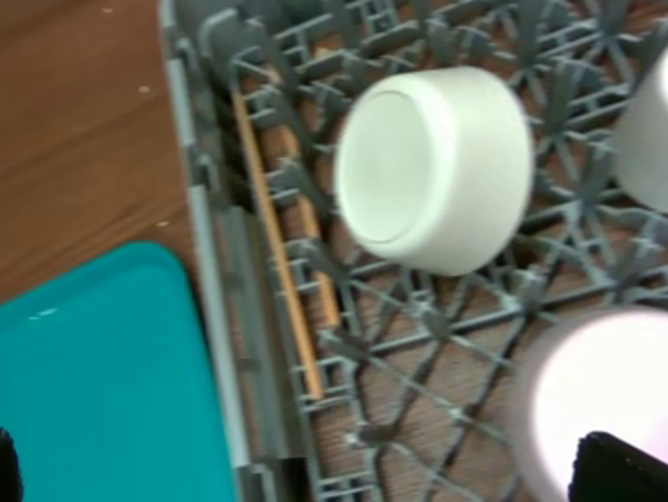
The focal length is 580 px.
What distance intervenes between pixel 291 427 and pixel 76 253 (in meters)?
0.254

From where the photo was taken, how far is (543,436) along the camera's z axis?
254 mm

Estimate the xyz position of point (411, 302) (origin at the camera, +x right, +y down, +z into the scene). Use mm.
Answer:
(49, 33, 379)

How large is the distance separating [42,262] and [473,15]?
401 mm

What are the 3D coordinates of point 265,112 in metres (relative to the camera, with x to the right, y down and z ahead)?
(-0.052, -0.105, 0.437)

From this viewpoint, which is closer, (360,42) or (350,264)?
(350,264)

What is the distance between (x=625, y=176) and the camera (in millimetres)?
327

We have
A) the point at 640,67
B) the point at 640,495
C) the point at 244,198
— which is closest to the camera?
the point at 640,495

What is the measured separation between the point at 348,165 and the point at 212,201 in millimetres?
86

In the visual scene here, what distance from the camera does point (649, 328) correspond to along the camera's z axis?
0.255m

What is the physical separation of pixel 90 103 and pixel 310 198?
274mm

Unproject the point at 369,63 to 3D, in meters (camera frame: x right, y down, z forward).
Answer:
(0.026, -0.139, 0.433)

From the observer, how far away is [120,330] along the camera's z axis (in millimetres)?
441

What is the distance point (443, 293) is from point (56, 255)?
0.326 m

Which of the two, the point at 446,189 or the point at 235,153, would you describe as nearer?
the point at 446,189

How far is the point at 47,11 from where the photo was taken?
569 millimetres

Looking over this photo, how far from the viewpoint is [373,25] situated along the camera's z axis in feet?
1.443

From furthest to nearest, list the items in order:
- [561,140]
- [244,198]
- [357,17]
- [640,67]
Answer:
[357,17] → [244,198] → [561,140] → [640,67]

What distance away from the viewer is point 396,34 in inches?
16.89

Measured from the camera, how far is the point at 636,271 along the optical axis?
304mm

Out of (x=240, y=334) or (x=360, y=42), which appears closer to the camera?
(x=240, y=334)

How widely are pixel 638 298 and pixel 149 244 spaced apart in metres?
0.329

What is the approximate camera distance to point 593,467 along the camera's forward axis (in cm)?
9.1
